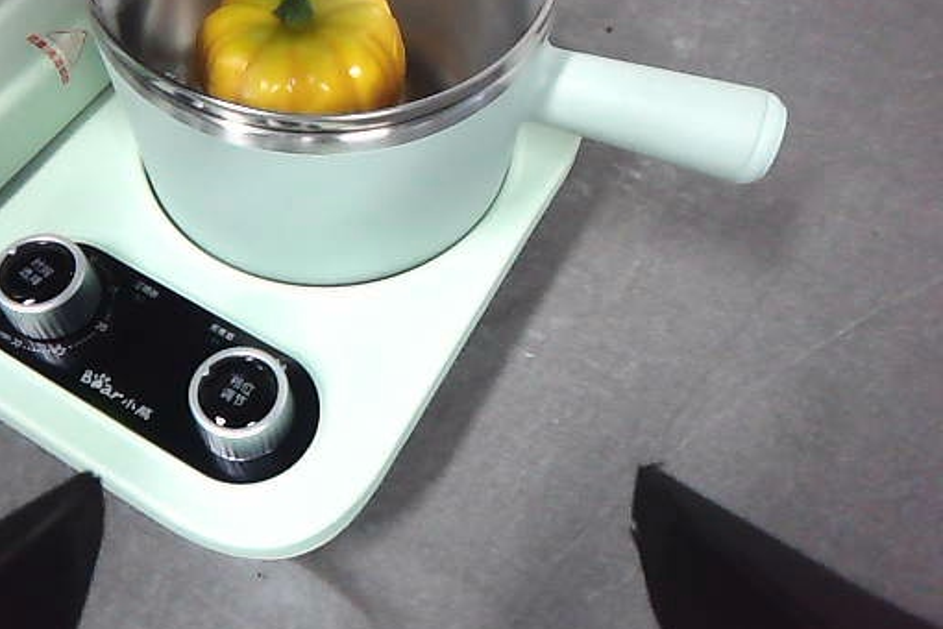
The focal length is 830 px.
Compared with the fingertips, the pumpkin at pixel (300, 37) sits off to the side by 2.5 cm left.
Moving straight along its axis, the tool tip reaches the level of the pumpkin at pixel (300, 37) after 21.9 cm.
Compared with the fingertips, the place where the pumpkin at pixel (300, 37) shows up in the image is higher.
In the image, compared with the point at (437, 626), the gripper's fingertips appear higher.
